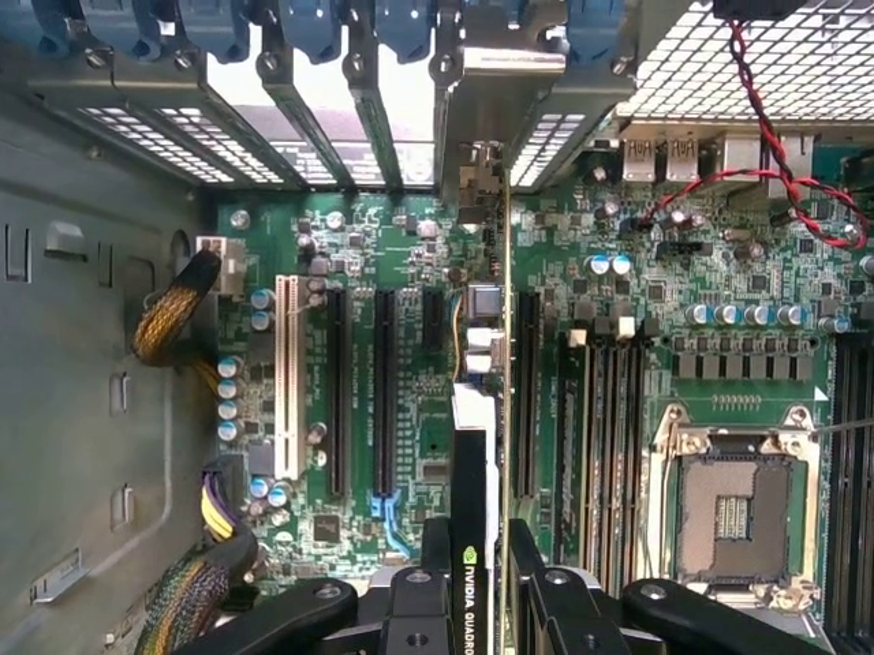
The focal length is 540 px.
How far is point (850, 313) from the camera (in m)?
0.238
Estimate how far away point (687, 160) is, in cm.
21.8
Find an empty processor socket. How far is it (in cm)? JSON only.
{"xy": [735, 511], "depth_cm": 23.9}
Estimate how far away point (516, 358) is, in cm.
23.5
